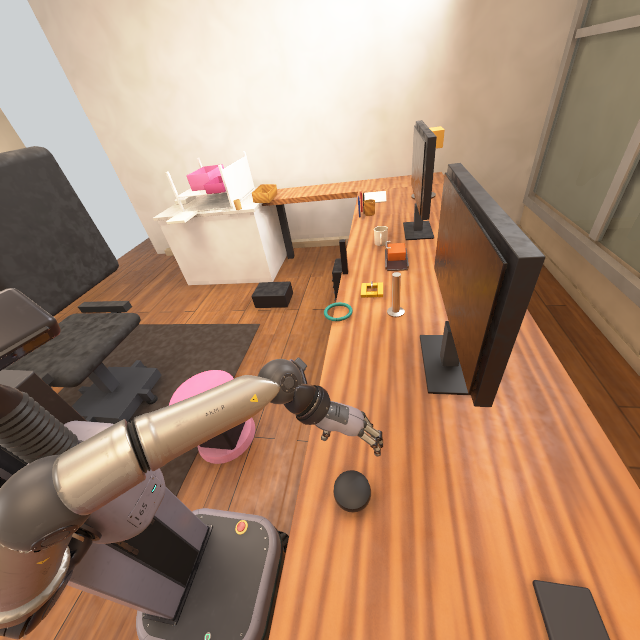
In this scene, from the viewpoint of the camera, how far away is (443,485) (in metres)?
0.702

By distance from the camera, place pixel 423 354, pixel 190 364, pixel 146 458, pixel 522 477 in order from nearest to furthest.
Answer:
pixel 146 458, pixel 522 477, pixel 423 354, pixel 190 364

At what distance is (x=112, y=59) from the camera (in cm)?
285.6

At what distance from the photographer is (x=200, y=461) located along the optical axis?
1654 mm

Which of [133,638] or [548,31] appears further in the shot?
[548,31]

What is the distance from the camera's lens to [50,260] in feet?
4.313

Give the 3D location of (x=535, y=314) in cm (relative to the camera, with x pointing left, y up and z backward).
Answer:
(-159.4, 4.1, -220.3)

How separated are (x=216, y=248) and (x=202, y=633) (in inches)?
107.55

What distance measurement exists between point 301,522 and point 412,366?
0.564m

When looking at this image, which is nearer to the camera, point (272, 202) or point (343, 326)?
point (343, 326)

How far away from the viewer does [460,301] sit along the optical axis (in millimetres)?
718

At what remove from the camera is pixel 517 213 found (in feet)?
10.314

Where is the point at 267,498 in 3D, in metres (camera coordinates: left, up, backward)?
(0.256, -0.871, -1.454)

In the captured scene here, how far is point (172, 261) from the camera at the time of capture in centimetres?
392.1

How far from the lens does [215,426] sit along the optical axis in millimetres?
385

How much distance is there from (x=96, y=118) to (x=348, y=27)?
2.758 m

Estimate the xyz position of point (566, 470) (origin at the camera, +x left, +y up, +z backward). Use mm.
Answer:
(-572, -349, -692)

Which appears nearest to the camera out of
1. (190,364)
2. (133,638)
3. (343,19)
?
(133,638)

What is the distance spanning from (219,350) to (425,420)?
1.870m

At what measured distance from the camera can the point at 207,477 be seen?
1.577 m

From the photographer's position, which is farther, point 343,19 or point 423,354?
point 343,19

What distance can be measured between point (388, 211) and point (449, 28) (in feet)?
5.400

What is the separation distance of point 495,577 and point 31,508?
2.429 ft
